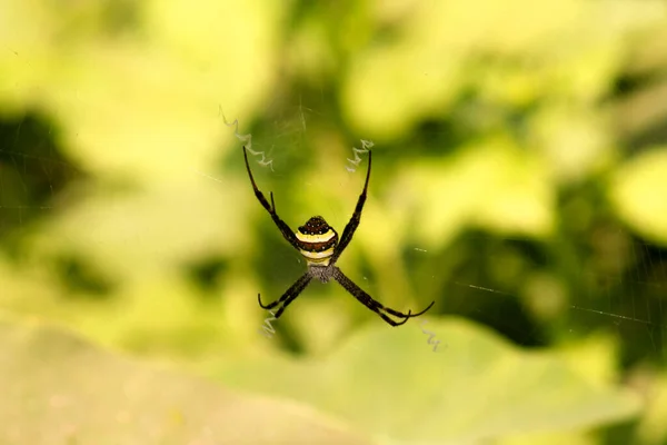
<question>How far is the spider at pixel (324, 254) from where the picture was taken?</question>
<answer>It's about 0.160 m away.</answer>
<question>Can I get the width of the spider at pixel (324, 254)?</question>
<answer>About 0.028 m.</answer>
